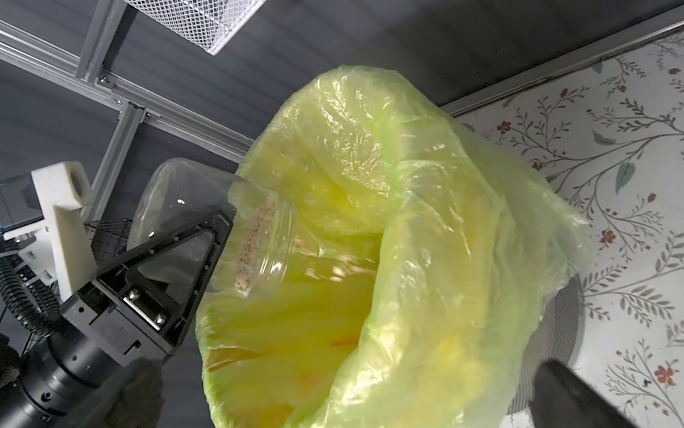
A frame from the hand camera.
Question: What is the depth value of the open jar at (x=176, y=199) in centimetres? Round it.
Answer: It's 25 cm away.

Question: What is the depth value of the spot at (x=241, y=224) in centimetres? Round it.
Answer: It's 28 cm away.

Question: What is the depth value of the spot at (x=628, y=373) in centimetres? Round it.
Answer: It's 34 cm away.

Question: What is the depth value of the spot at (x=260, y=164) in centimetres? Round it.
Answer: It's 38 cm away.

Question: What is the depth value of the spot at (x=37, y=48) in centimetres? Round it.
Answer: It's 62 cm away.

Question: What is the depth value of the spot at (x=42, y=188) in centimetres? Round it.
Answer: It's 24 cm away.

